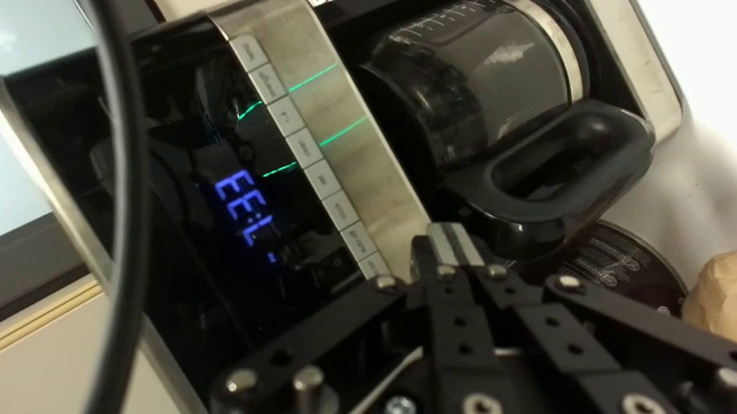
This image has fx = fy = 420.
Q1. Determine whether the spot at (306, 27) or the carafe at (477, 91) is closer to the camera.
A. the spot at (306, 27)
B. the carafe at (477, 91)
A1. A

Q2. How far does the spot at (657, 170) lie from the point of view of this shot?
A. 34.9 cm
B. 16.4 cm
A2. A

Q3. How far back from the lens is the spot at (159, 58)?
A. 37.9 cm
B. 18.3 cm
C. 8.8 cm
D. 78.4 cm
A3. B

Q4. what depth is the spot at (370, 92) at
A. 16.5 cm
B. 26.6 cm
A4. B

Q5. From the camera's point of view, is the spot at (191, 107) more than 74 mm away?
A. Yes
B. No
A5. A

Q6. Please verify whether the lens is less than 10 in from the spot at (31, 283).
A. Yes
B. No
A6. B

